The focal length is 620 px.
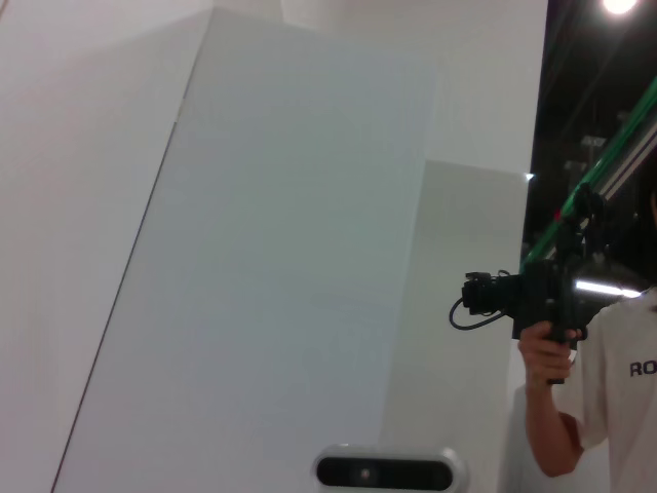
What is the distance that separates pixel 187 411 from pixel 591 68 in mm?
3455

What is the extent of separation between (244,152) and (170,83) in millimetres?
145

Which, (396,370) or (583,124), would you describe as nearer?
(396,370)

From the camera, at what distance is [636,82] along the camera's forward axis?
355.1 cm

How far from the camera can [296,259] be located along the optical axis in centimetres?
88.0

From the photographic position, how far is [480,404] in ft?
5.53

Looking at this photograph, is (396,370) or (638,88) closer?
(396,370)

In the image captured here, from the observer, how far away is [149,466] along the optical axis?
76.7 centimetres

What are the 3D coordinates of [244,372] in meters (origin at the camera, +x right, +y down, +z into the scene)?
(-0.100, 0.161, 0.817)

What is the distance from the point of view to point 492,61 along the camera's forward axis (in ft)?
6.70

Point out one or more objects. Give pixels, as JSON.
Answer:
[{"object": "person", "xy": [607, 389]}]

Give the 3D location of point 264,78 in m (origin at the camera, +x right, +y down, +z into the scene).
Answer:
(-0.091, -0.270, 0.992)

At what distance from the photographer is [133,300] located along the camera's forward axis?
0.84 m

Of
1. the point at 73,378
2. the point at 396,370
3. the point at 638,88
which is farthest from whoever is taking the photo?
the point at 638,88

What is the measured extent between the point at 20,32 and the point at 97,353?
407 mm

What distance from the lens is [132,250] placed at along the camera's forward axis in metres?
0.87

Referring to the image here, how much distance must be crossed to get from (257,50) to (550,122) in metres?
3.45

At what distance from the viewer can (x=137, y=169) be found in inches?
33.67
